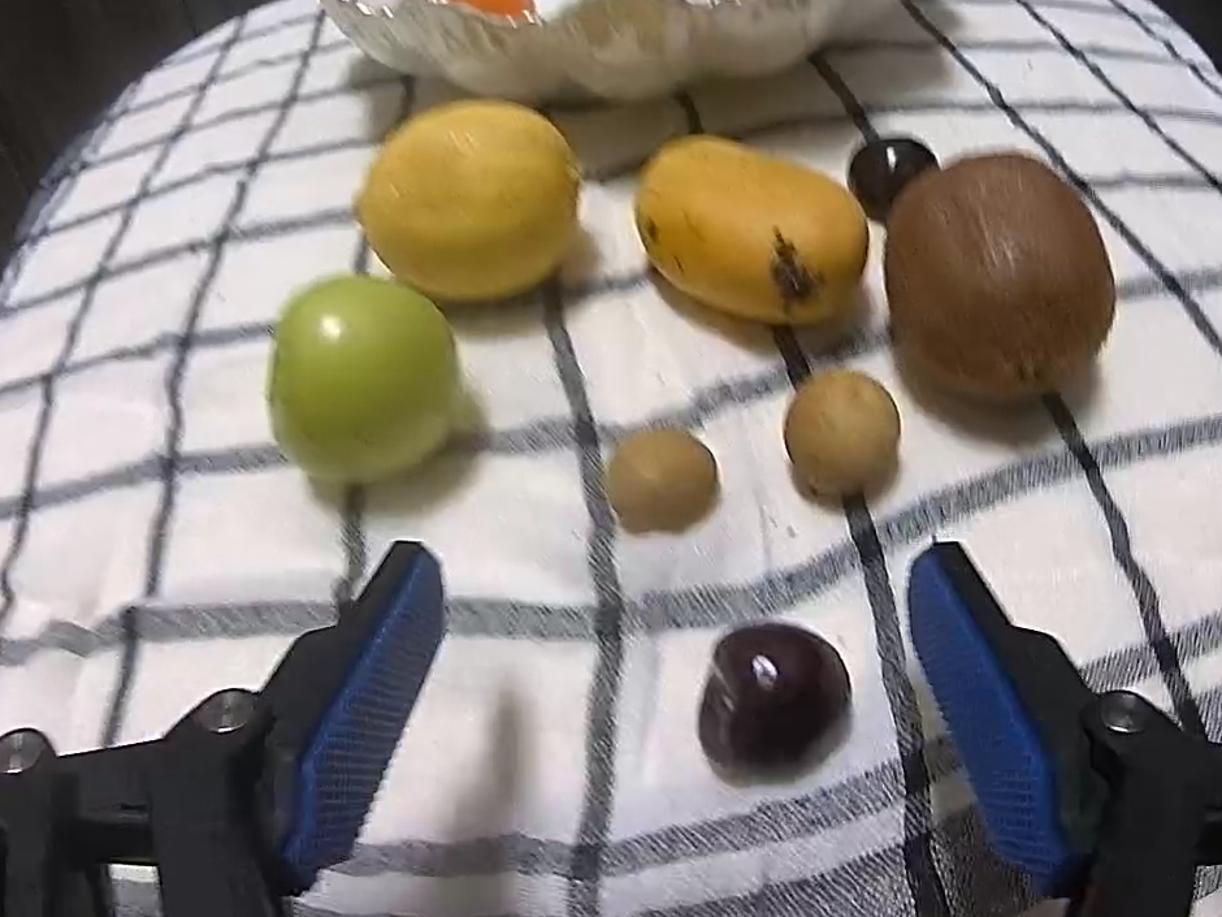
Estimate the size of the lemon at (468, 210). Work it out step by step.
Physical span ≈ 5.5 cm
Edge pixels: (468, 100), (468, 301)
Span in pixels = 301 - 100 = 201 px
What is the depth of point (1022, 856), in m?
0.065
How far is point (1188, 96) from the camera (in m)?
0.284
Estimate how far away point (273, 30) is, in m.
0.397
